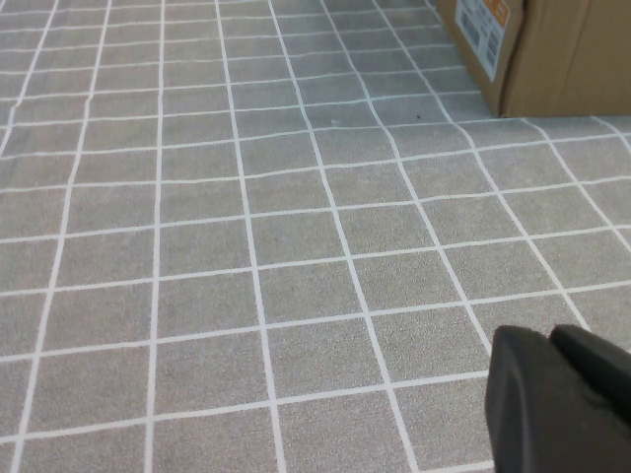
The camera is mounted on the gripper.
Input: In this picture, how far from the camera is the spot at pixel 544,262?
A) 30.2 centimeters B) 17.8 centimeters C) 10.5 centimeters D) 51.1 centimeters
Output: A)
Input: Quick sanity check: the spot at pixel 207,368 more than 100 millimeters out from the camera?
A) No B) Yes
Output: B)
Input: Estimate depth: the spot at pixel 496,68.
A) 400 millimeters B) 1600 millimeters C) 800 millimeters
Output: A)
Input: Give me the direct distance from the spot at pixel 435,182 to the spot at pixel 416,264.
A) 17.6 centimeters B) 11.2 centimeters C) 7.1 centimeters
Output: C)
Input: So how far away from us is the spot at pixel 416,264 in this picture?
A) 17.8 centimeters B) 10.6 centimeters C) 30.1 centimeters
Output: C)
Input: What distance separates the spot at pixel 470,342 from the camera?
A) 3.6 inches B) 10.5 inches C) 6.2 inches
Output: B)
